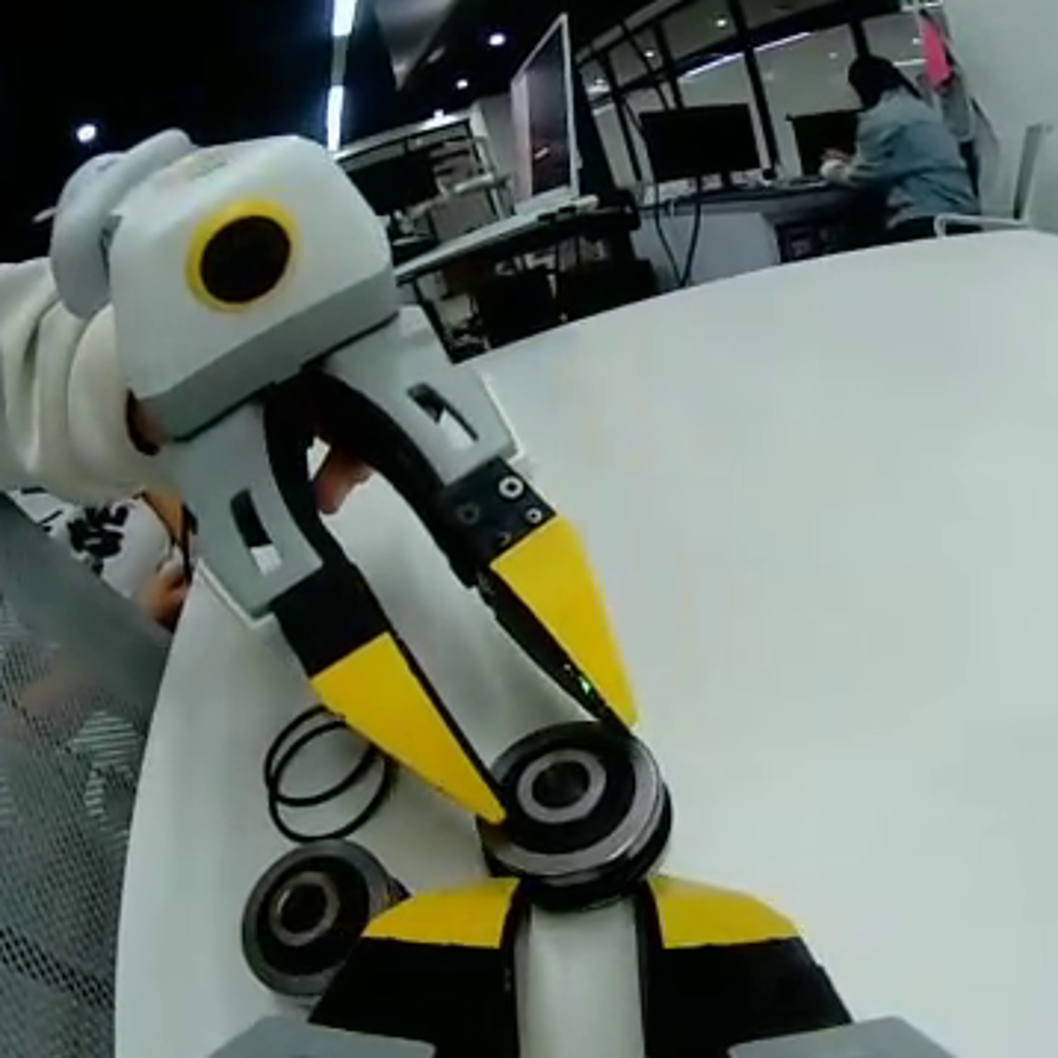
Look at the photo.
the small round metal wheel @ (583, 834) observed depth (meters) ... 0.119
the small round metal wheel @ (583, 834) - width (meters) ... 0.034
